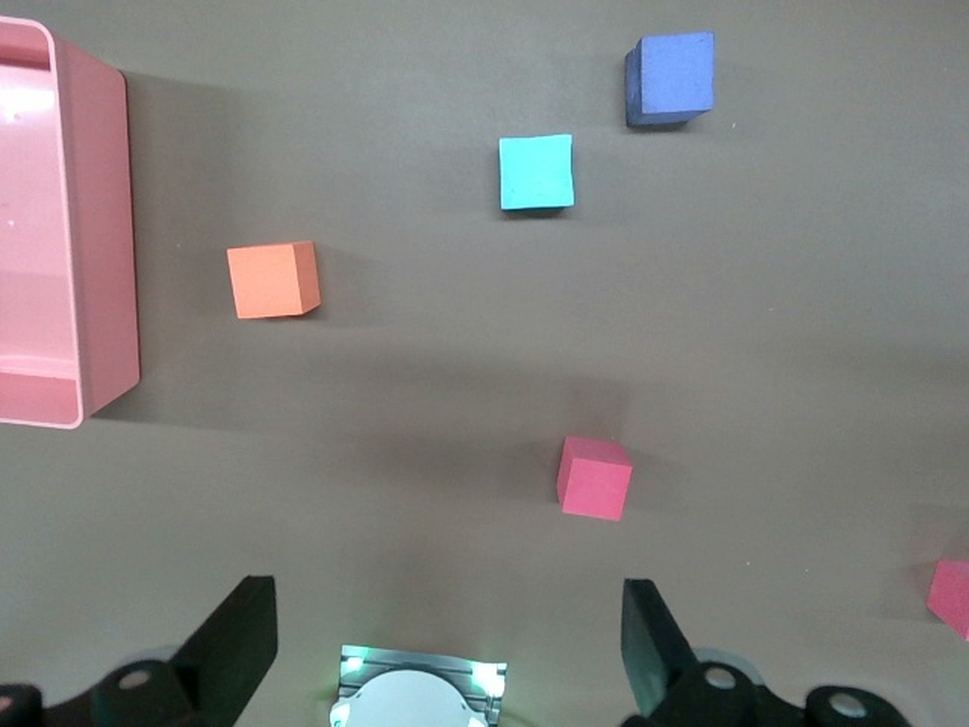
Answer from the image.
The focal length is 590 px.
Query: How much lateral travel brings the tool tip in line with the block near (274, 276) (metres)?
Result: 0.179 to the left
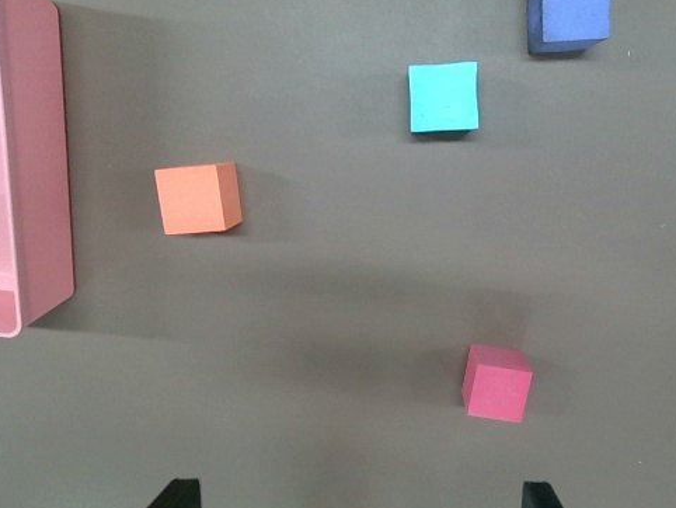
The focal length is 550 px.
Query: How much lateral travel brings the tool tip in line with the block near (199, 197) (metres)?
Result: 0.178 to the left
